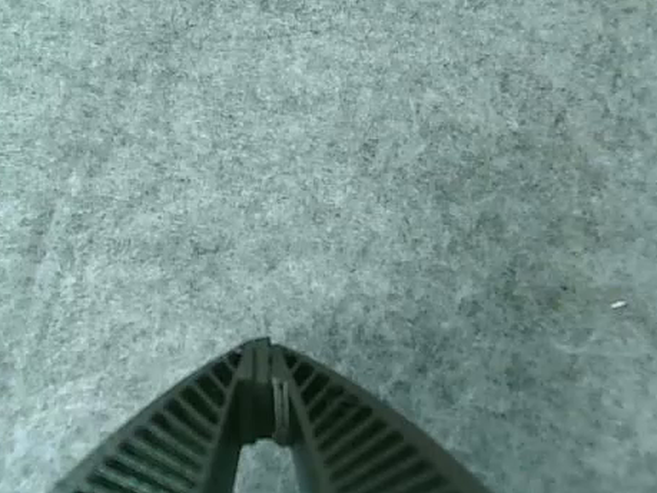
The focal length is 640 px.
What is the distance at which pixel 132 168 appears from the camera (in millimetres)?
174

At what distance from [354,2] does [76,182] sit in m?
0.098

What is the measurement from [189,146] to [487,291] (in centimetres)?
8.9

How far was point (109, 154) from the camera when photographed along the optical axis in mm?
175

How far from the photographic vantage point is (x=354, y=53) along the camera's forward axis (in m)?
0.191

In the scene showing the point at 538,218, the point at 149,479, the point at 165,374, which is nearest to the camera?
the point at 149,479

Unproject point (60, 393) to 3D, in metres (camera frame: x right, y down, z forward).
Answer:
(-0.064, 0.035, 0.153)

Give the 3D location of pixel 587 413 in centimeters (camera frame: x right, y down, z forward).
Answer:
(6.4, 4.1, 16.2)

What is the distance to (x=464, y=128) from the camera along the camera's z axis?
7.29 inches

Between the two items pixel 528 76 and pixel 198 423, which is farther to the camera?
pixel 528 76

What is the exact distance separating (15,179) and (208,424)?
0.106 meters

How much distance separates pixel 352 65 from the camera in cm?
18.9

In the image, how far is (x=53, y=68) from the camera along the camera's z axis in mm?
182

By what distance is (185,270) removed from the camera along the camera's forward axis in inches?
6.52

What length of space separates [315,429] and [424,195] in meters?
0.092

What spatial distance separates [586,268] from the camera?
6.85 inches

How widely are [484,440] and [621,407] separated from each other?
0.118ft

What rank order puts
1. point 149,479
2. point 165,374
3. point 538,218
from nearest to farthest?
point 149,479, point 165,374, point 538,218

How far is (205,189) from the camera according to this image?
0.569ft

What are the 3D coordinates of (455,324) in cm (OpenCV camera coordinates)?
(3.3, 2.0, 16.6)

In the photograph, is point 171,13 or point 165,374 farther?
point 171,13

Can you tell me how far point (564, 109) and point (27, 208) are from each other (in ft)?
0.498
